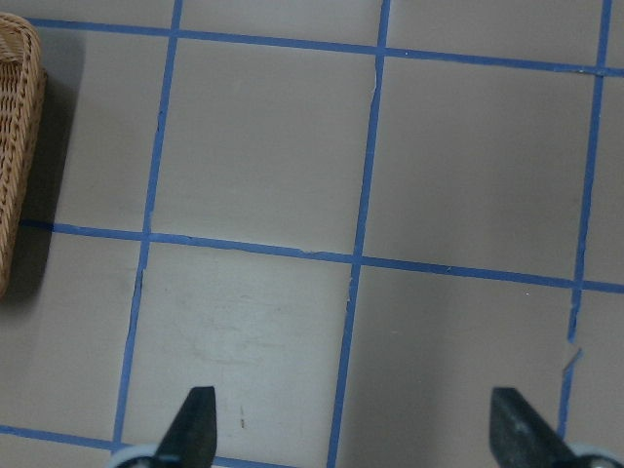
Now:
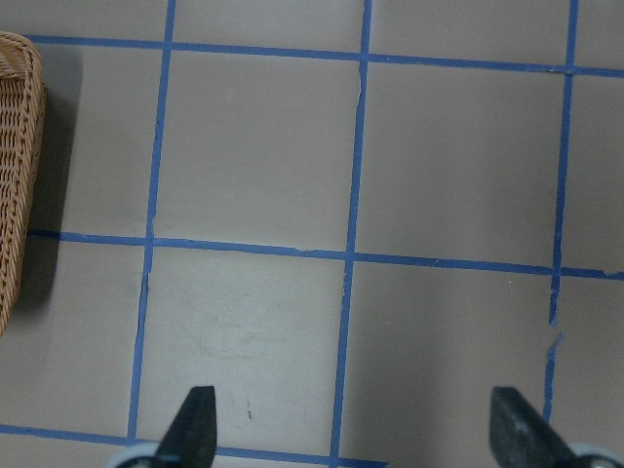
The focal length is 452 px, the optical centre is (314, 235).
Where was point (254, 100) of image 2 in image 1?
[262, 92]
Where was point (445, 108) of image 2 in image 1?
[463, 107]
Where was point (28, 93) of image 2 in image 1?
[25, 77]
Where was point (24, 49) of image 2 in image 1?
[23, 31]
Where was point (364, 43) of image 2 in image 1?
[381, 36]
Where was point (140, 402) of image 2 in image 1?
[129, 405]
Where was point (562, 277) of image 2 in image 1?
[583, 291]
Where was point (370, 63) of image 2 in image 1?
[386, 58]
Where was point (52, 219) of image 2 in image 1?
[45, 210]
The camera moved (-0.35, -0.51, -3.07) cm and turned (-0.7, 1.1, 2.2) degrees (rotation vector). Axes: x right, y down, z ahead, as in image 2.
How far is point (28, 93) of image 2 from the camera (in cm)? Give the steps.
Match in image 1: (25, 77)
Lens distortion: small
With the camera's turn undone = (25, 77) rotated by (0.7, -1.1, -2.2) degrees = (5, 80)
Parallax in x = 5 − 28 = -23 px
Pixels from centre = 5 − 314 = -309 px
Depth = (focal length × move right − pixels from centre × move ahead) / parallax = (452 × (-0.35) − (-309) × (-3.07)) / (-23) = (-158.2 − 948.63) / (-23) = -1106.83 / (-23) = 48.1 cm
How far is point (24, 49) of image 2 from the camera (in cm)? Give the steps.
Match in image 1: (23, 31)
Lens distortion: small
With the camera's turn undone = (23, 31) rotated by (0.7, -1.1, -2.2) degrees = (1, 33)
Parallax in x = 1 − 24 = -23 px
Pixels from centre = 1 − 314 = -313 px
Depth = (focal length × move right − pixels from centre × move ahead) / parallax = (452 × (-0.35) − (-313) × (-3.07)) / (-23) = (-158.2 − 960.91) / (-23) = -1119.11 / (-23) = 48.7 cm
